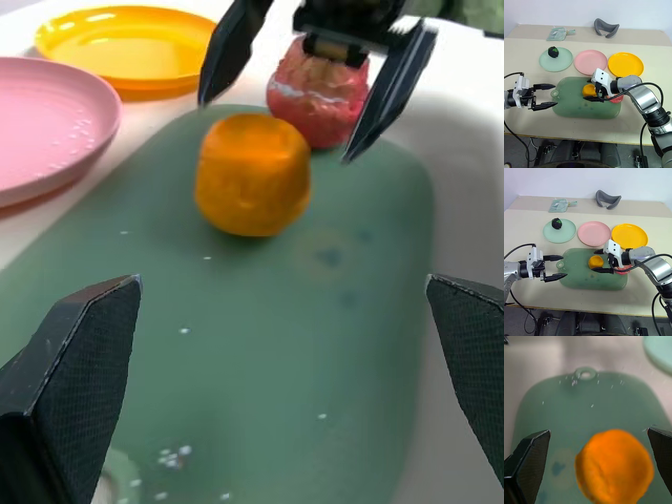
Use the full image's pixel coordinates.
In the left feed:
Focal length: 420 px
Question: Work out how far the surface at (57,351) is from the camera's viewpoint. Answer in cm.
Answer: Roughly 6.4 cm.

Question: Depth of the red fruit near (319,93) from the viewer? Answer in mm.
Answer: Roughly 281 mm.

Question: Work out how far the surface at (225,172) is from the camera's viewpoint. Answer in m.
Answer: Roughly 0.210 m.

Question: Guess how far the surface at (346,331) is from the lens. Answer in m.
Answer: Roughly 0.204 m.

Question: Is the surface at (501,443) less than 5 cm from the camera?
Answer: No.

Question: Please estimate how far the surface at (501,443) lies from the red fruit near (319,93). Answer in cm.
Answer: Roughly 25.1 cm.

